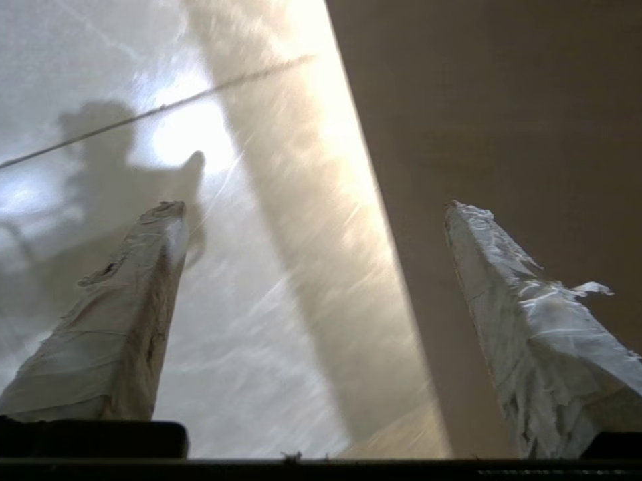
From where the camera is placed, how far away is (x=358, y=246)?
0.55m

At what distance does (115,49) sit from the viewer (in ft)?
1.32

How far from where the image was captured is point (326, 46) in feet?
1.56

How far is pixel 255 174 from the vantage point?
484 millimetres

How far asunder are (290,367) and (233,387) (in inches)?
3.03

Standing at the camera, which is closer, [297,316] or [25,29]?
[25,29]

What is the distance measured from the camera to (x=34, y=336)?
1.455 feet

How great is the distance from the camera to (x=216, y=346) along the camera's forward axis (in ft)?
1.69

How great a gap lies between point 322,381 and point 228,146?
327 millimetres

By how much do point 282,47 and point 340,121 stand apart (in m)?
0.10

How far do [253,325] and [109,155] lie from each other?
253 millimetres

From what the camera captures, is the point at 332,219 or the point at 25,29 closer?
the point at 25,29

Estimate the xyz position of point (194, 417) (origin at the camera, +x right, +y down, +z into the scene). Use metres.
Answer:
(-0.158, 0.221, 0.524)

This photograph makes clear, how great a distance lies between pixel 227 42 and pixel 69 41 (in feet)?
0.49

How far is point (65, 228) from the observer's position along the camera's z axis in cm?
43.2

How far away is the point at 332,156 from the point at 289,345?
0.24 metres

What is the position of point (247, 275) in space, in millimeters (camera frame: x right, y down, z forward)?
(-89, 42, 510)

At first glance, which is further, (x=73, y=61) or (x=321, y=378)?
(x=321, y=378)

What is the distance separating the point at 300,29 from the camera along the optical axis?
46.0cm

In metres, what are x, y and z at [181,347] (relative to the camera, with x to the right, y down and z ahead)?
(-0.166, 0.127, 0.500)

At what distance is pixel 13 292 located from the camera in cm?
42.6
